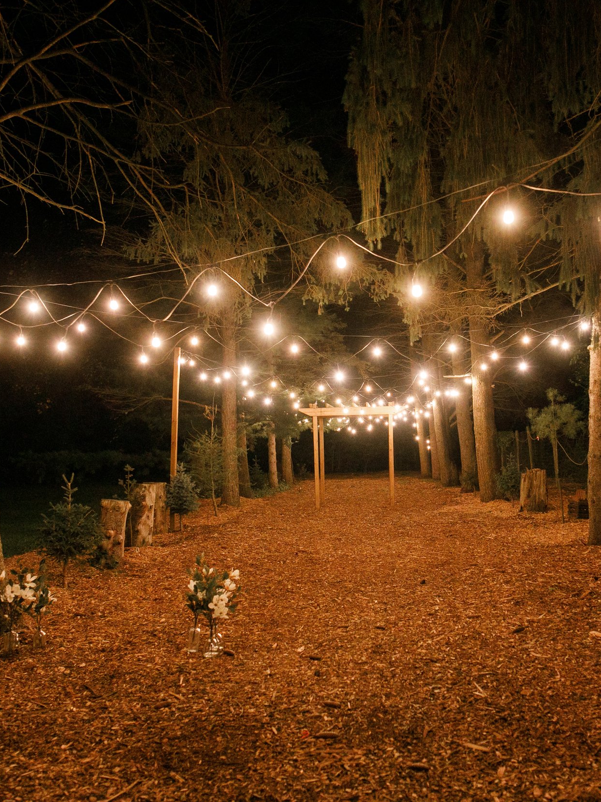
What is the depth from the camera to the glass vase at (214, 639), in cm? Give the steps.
Opposite edges: (216, 624), (208, 657)
Physical size parallel to the image plane ≈ 24.7 cm
Apparent size = √((216 − 208)² + (657 − 624)²) = 34 px
Focal length ≈ 590 px
Depth = focal length × physical size ÷ apparent size = 590 × 24.7 ÷ 34 = 428.6 cm
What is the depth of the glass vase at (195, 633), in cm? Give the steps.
Opposite edges: (196, 617), (193, 653)
Physical size parallel to the image plane ≈ 26.8 cm
Apparent size = √((196 − 193)² + (653 − 617)²) = 36 px
Depth = focal length × physical size ÷ apparent size = 590 × 26.8 ÷ 36 = 439.2 cm
